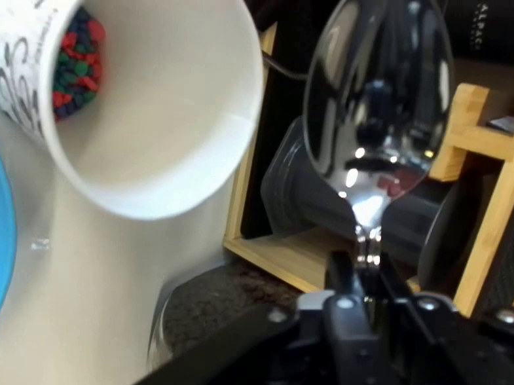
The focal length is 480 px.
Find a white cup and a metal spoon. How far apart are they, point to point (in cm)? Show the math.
White cup: at (146, 149), depth ≈ 22.3 cm
Metal spoon: at (380, 87), depth ≈ 13.9 cm
Gap in the image plane ≈ 8.9 cm
Depth gap = 22.3 - 13.9 = 8.4 cm
Straight-line distance = √(gap in the image plane² + depth gap²) = √(8.9² + 8.4²) = 12.2 cm
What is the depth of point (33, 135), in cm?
16.3
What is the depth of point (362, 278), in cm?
14.9
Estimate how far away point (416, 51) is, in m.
0.136
